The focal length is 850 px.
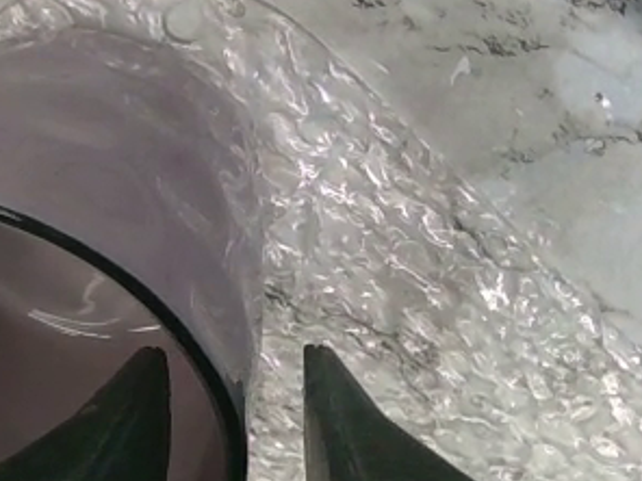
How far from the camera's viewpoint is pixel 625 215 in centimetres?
20.5

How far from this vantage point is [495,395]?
9.16 inches

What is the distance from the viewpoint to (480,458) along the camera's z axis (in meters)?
0.244

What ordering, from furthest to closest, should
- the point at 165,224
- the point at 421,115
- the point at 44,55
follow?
the point at 421,115 → the point at 44,55 → the point at 165,224

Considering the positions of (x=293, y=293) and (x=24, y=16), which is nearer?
(x=24, y=16)

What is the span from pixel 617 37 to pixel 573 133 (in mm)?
23

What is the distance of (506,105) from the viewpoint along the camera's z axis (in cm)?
19.3

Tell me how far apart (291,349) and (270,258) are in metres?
0.029

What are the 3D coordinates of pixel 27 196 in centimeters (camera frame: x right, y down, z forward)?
(-3.8, -0.6, 10.9)

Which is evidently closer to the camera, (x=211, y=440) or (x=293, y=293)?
(x=211, y=440)

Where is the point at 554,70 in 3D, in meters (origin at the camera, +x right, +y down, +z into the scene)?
(0.050, -0.037, 0.188)

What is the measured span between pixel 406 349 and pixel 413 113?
0.216 feet

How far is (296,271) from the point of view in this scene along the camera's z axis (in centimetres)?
21.5

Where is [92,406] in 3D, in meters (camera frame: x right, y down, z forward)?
(-0.030, 0.022, 0.110)

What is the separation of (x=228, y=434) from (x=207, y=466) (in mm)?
18

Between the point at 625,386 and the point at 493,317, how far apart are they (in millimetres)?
43

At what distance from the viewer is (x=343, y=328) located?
223 millimetres

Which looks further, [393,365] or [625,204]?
[393,365]

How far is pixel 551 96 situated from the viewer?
0.628 ft

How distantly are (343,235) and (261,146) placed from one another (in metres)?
0.030

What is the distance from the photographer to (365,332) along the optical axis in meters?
0.224

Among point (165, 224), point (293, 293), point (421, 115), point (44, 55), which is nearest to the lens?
point (165, 224)

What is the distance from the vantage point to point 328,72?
0.623 ft
